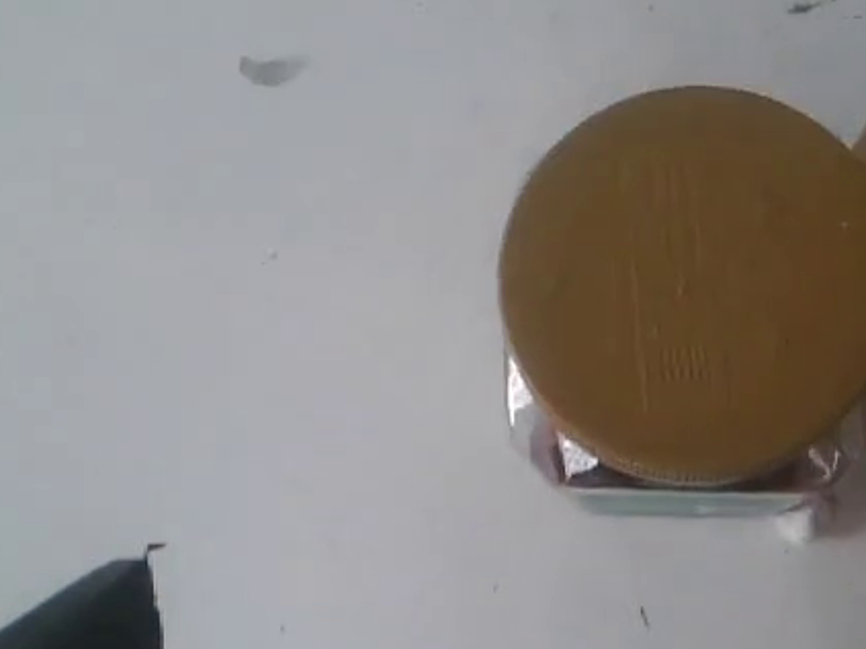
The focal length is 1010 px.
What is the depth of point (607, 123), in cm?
25.4
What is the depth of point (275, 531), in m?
0.395
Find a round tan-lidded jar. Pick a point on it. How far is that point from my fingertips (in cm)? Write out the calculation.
Where the fingertips would meet: at (554, 633), depth ≈ 12.0 cm
Round tan-lidded jar: at (695, 271), depth ≈ 24.1 cm
Forward = object depth - fingertip depth = 24.1 - 12.0 = 12.1 cm
Right of the fingertips ≈ 3.5 cm
Down from the fingertips ≈ -5.4 cm
Total distance = √(forward² + right² + down²) = √(12.1² + 3.5² + (-5.4)²) = 13.7 cm
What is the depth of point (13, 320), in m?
0.428
